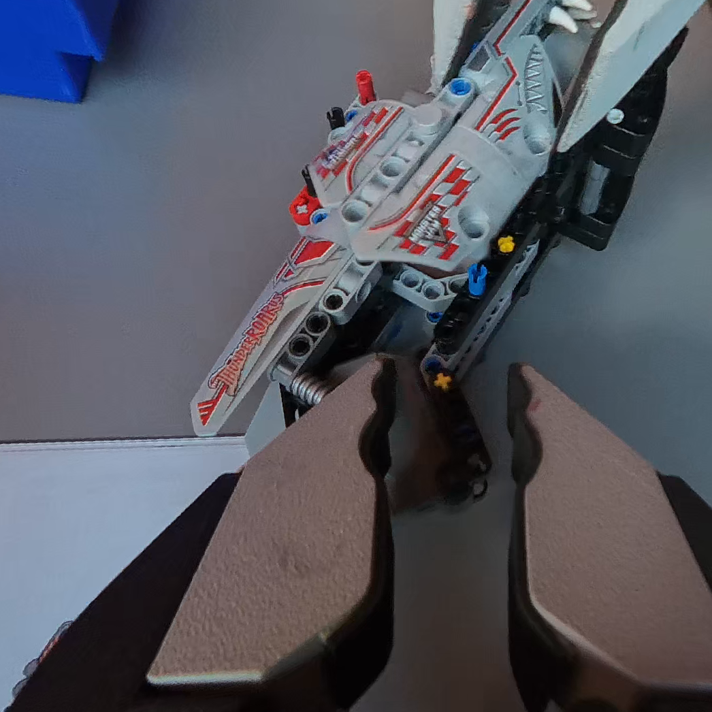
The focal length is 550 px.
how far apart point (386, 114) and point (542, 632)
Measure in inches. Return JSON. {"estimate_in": 5.3}
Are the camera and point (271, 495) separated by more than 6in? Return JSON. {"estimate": false}
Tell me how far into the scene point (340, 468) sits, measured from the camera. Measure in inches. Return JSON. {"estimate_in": 3.7}
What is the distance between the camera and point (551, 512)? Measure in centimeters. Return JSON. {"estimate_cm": 8.0}
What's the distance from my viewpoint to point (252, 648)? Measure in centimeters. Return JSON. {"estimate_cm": 6.6}
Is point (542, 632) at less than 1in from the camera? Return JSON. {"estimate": false}
